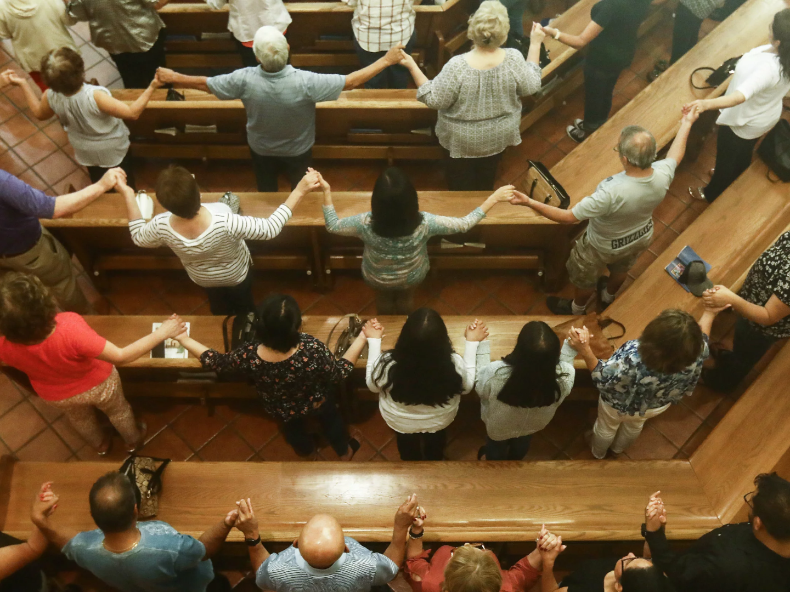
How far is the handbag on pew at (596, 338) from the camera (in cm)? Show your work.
Opposite edges: (554, 326), (611, 354)
Real size: about 32.7 cm
Size in pixels = sqrt((611 - 554)^2 + (354 - 326)^2) = 64 px
Focal length: about 650 px
Depth = focal length * real size / size in pixels = 650 * 32.7 / 64 = 332.1 cm
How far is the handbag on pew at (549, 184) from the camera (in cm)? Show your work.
Opposite edges: (527, 160), (568, 208)
Real size: about 36.6 cm
Size in pixels = sqrt((568 - 527)^2 + (208 - 160)^2) = 63 px
Depth = focal length * real size / size in pixels = 650 * 36.6 / 63 = 377.6 cm
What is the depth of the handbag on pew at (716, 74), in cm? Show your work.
Opposite edges: (690, 84), (741, 56)
Real size: about 38.2 cm
Size in pixels = sqrt((741 - 690)^2 + (84 - 56)^2) = 58 px
Depth = focal length * real size / size in pixels = 650 * 38.2 / 58 = 428.1 cm
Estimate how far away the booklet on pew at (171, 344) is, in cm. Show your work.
Opposite edges: (150, 352), (188, 352)
Real size: about 21.1 cm
Size in pixels = 188 - 150 = 38 px
Depth = focal length * real size / size in pixels = 650 * 21.1 / 38 = 360.9 cm
